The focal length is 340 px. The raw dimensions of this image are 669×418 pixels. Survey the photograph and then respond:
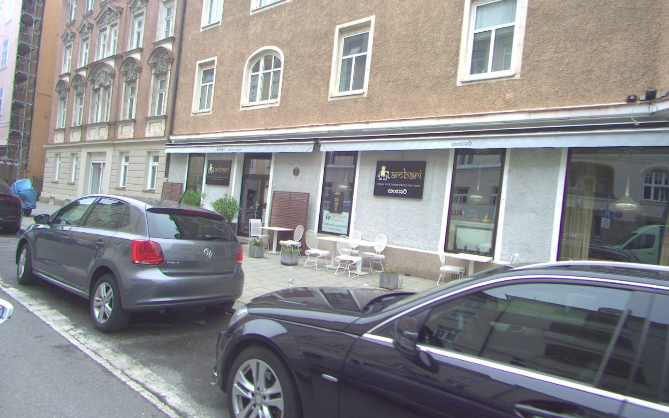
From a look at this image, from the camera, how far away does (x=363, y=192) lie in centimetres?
959

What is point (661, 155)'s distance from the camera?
7675 mm

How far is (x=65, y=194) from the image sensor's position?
21.4 m

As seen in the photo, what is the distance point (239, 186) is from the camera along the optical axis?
12773 millimetres

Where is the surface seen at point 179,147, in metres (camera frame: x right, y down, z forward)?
(-6.42, -2.81, 14.14)

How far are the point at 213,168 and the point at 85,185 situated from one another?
38.4ft

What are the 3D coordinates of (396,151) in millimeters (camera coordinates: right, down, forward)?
(1591, -1690, 9071)

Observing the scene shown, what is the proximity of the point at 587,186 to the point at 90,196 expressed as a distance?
76.6 ft

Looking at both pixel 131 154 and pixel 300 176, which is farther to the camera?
pixel 131 154

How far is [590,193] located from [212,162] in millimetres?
11903

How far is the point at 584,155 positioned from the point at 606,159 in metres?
1.72

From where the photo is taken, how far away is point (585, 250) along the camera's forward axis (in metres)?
7.23

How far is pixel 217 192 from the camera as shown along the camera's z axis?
13.1 metres

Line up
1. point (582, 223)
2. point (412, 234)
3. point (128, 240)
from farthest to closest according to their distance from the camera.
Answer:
point (412, 234) → point (582, 223) → point (128, 240)

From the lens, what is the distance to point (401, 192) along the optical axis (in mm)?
8878

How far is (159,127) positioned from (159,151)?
3.44ft

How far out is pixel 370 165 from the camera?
948 cm

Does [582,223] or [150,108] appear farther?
[150,108]

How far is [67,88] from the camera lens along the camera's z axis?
71.2 ft

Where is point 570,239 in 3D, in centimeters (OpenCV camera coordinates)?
(494, 42, 724)

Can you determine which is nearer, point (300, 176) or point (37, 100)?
point (300, 176)

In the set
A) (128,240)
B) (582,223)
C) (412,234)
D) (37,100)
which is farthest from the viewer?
(37,100)

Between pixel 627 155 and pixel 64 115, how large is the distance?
29374 millimetres
